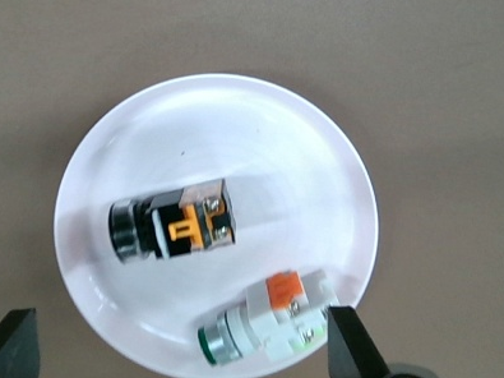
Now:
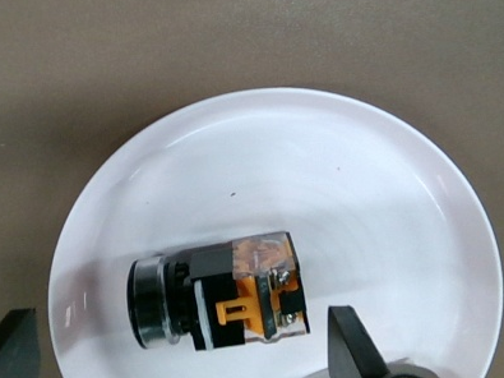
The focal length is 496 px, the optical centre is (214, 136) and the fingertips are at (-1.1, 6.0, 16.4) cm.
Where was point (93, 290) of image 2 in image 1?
[86, 228]
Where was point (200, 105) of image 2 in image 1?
[153, 88]
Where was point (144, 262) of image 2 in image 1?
[119, 204]
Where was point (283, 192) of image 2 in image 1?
[220, 150]
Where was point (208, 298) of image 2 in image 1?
[163, 222]
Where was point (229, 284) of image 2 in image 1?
[176, 211]
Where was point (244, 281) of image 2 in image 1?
[187, 209]
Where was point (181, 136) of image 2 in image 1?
[144, 111]
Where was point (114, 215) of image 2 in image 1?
[97, 172]
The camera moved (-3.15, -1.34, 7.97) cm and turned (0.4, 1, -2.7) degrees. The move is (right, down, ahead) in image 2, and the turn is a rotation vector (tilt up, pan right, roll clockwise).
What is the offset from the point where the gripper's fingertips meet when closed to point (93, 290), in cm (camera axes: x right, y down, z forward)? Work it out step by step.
Match in image 1: (86, 228)
Lens distortion: small
Corrected for the turn = (86, 228) rotated by (-0.4, -1, 2.7) degrees = (72, 226)
Shift in y = 226 − 290 = -64 px
Pixels from centre = 226 − 136 = 90 px
Depth = (focal length × move down − pixels from centre × move ahead) / shift = (496 × (-1.34) − 90 × 7.97) / (-64) = (-664.64 − 717.3) / (-64) = -1381.94 / (-64) = 21.6 cm
Right of the camera = (x − centre x) × depth / focal length = (93 − 214) × 21.6 / 496 = -5.3 cm
Down from the camera = (y − centre y) × depth / focal length = (290 − 136) × 21.6 / 496 = 6.7 cm
Offset = (right, down, depth) − fingertips = (-5.3, 6.7, 21.6) − (-1.1, 6.0, 16.4) = (-4.2, 0.7, 5.2) cm
Would closing now pinch that exact spot? no
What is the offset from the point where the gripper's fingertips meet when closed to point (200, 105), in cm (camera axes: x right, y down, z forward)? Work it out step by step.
Match in image 1: (153, 88)
Lens distortion: small
Corrected for the turn = (153, 88) rotated by (-0.4, -1, 2.7) degrees = (146, 88)
Shift in x = 146 − 200 = -54 px
Pixels from centre = 146 − 214 = -68 px
Depth = (focal length × move right − pixels from centre × move ahead) / shift = (496 × (-3.15) − (-68) × 7.97) / (-54) = (-1562.4 − (-541.96)) / (-54) = -1020.44 / (-54) = 18.9 cm
Right of the camera = (x − centre x) × depth / focal length = (200 − 214) × 18.9 / 496 = -0.5 cm
Down from the camera = (y − centre y) × depth / focal length = (105 − 136) × 18.9 / 496 = -1.2 cm
Offset = (right, down, depth) − fingertips = (-0.5, -1.2, 18.9) − (-1.1, 6.0, 16.4) = (0.6, -7.2, 2.5) cm
Would closing now pinch that exact spot? no
